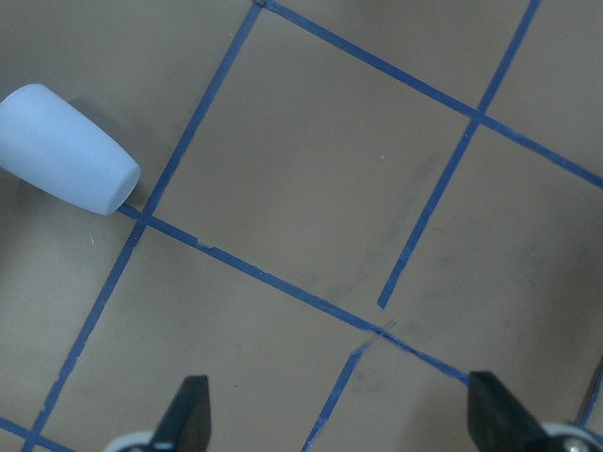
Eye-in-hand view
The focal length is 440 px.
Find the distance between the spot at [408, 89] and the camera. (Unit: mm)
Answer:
429 mm
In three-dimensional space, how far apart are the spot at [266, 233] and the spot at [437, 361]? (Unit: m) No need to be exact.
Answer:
0.21 m
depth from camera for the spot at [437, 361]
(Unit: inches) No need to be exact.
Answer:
17 in
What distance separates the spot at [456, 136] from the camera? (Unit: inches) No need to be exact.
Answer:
17 in
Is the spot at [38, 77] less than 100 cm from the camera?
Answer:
yes
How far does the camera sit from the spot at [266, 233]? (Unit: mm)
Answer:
425 mm
